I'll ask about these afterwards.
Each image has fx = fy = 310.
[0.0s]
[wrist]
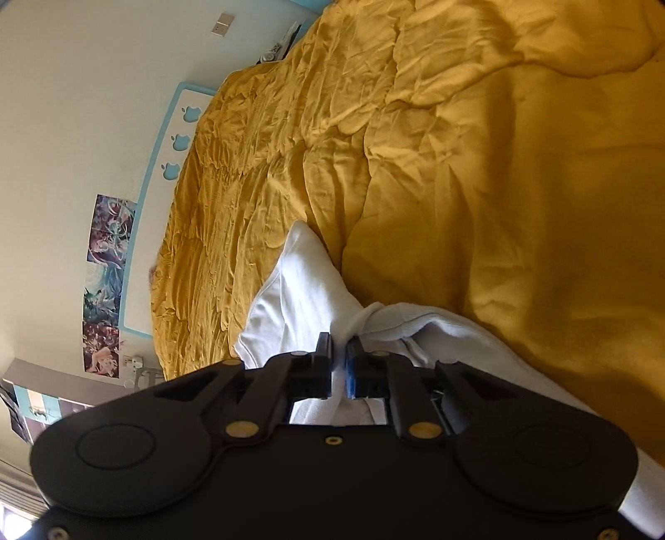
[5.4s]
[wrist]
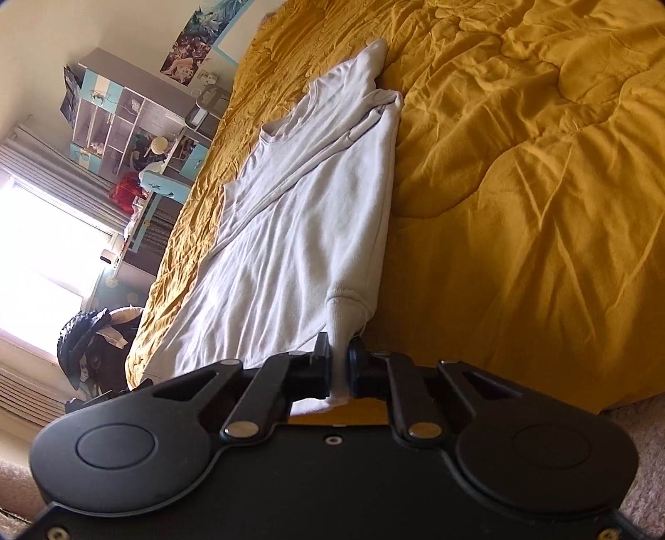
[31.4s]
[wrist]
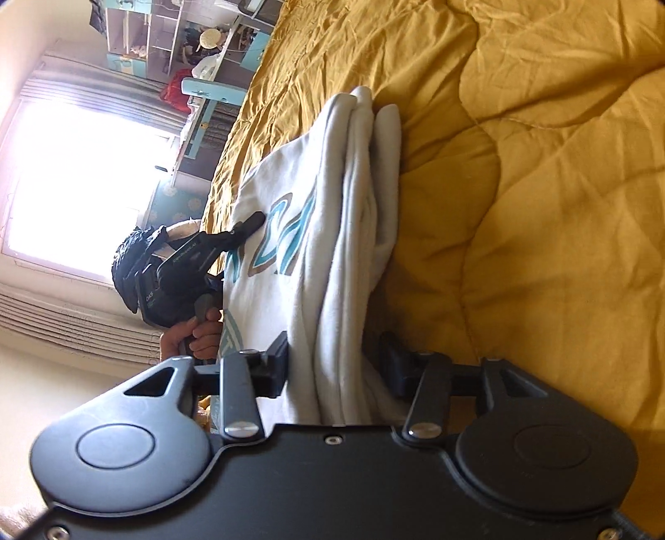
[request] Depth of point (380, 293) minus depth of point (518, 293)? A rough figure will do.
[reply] With point (518, 293) set to zero depth, point (380, 293) sits at 0.06 m.
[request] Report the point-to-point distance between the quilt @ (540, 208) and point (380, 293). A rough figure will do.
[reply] The actual distance between the quilt @ (540, 208) and point (380, 293) is close to 0.09 m.
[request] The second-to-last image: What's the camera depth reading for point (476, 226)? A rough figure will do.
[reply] The photo places point (476, 226) at a depth of 0.15 m.
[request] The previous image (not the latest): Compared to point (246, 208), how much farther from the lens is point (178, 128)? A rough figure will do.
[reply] With point (246, 208) set to zero depth, point (178, 128) sits at 1.46 m.
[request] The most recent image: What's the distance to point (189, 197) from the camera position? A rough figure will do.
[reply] The distance between the lens and point (189, 197) is 2.30 m.
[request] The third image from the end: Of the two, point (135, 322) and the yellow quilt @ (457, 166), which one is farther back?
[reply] For point (135, 322) versus the yellow quilt @ (457, 166), the deeper object is point (135, 322).
